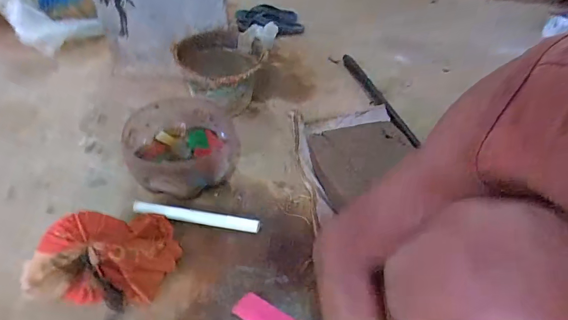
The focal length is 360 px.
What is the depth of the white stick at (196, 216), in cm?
75.1
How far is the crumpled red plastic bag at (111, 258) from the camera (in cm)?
65.2
